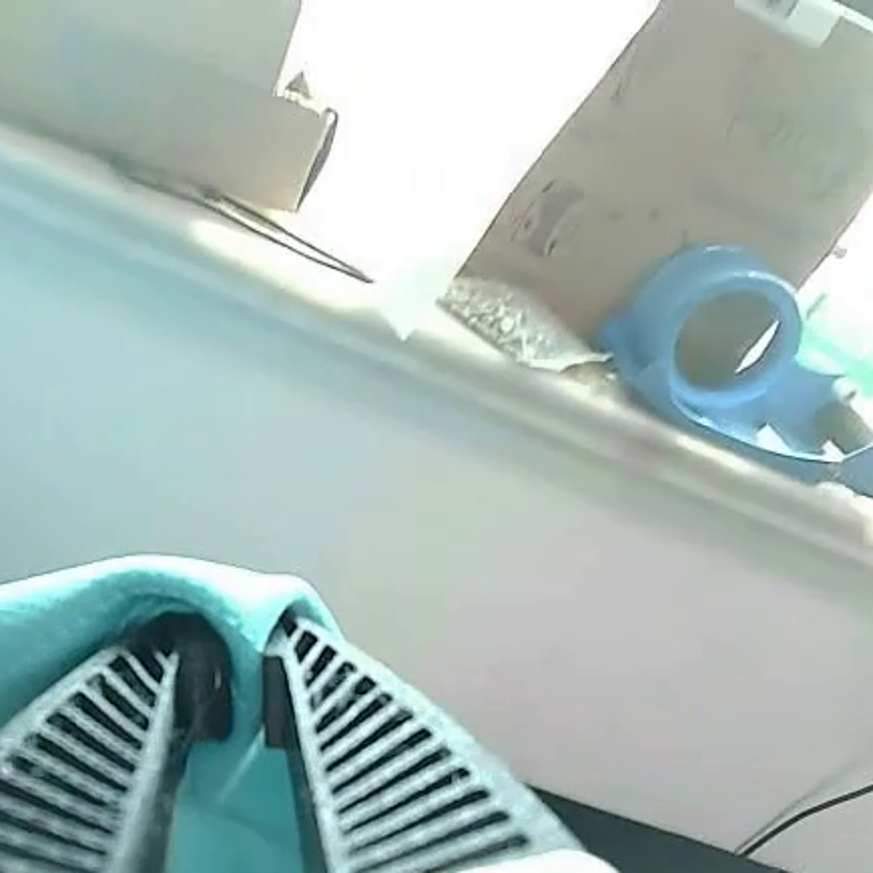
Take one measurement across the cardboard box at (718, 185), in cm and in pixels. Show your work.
Actual size: about 16.5 cm
Edges: (595, 90), (819, 263)
Size in the image = sqrt((819 - 595)^2 + (263 - 90)^2) = 283 px
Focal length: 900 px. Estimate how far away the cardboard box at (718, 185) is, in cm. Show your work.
Distance from the camera = focal length * actual size / size in the image = 900 * 16.5 / 283 = 52.5 cm
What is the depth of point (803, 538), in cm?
51.4
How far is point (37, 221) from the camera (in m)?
0.440
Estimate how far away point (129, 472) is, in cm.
50.6
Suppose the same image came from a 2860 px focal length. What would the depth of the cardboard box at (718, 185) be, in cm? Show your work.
Distance from the camera = focal length * actual size / size in the image = 2860 * 16.5 / 283 = 166.7 cm
